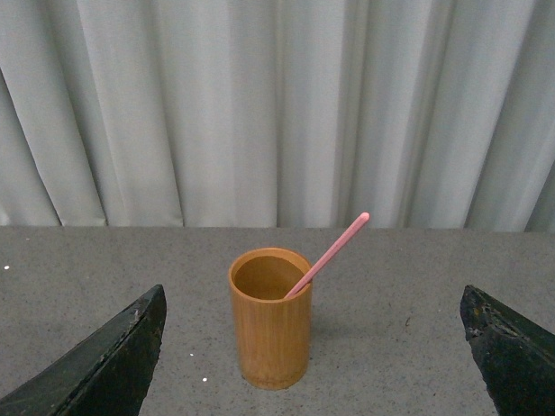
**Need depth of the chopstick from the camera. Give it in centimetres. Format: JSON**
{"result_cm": 30.1}

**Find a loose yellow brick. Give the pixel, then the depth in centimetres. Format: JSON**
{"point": null, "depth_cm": null}

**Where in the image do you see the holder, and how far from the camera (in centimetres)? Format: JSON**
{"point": [270, 329], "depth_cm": 32.9}

